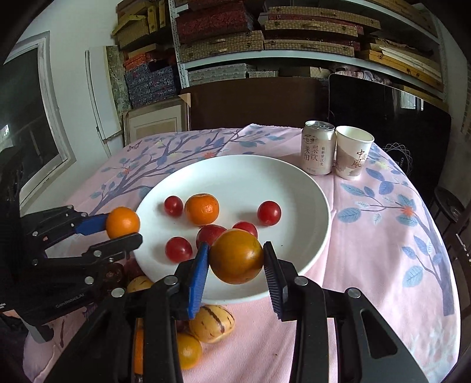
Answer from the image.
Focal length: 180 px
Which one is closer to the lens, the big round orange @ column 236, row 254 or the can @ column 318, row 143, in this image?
The big round orange.
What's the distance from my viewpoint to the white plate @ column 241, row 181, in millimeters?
302mm.
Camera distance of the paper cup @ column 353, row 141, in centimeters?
23.2cm.
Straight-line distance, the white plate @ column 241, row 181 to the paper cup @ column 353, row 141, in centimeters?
20.1cm.
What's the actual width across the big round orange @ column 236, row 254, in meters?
0.034m.
